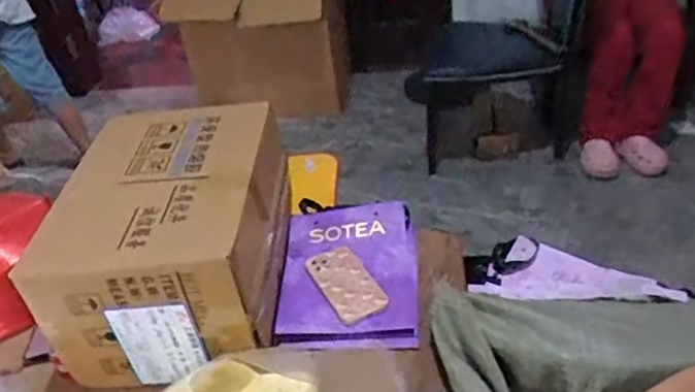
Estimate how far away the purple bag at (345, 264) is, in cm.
102.3
